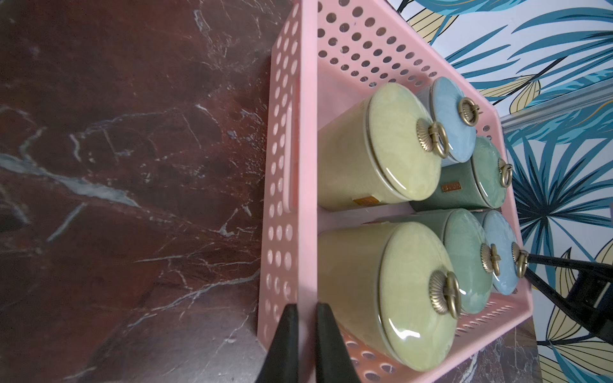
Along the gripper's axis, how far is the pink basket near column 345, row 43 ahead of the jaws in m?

0.173

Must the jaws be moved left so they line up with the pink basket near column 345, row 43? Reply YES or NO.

NO

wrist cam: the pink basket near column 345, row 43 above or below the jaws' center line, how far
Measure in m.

up: 0.112

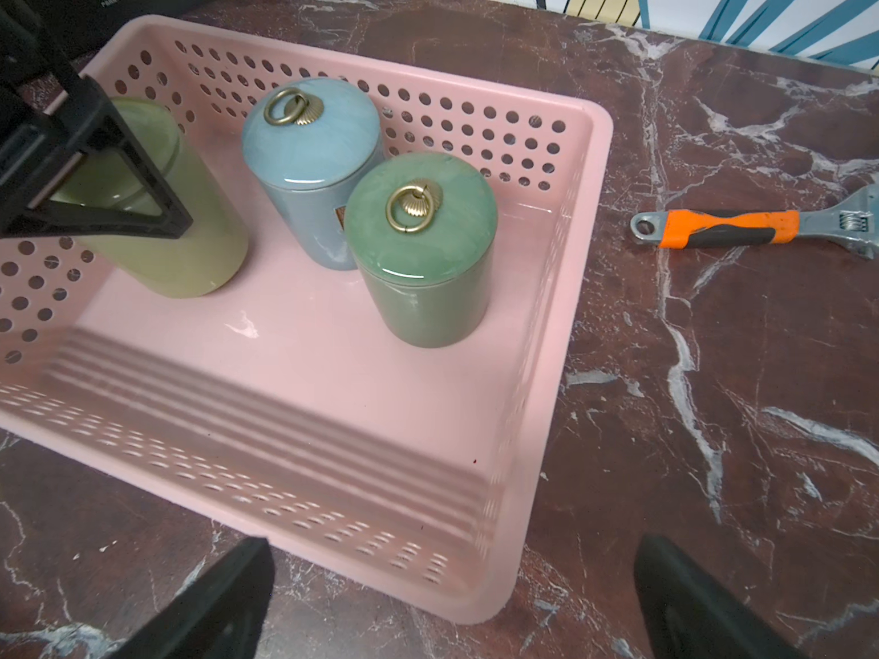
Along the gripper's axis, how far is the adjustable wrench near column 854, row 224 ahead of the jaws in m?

0.220

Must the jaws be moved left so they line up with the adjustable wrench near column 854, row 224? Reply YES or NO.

NO

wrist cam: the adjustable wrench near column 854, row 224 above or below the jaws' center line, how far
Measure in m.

up: 0.032

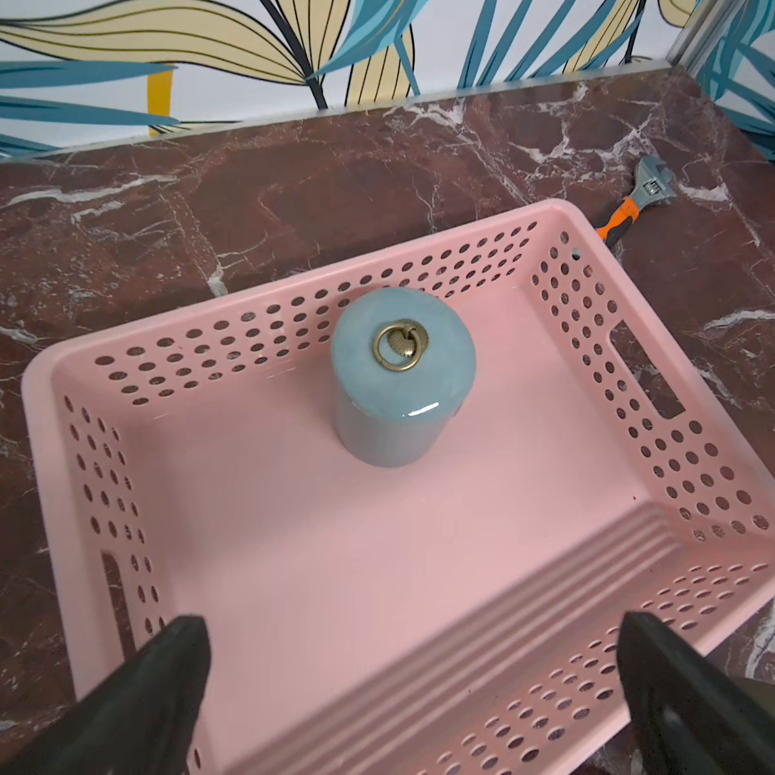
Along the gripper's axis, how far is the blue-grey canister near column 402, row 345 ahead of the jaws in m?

0.146

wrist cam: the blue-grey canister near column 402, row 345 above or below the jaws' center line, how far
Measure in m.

up: 0.004

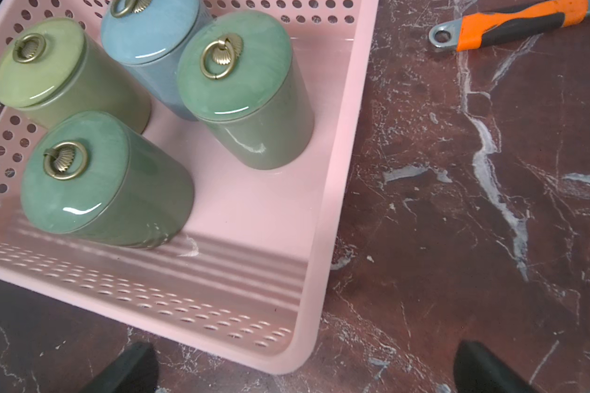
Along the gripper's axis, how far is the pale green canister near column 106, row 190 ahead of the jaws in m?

0.106

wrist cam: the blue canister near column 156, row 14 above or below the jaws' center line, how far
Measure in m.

up: 0.084

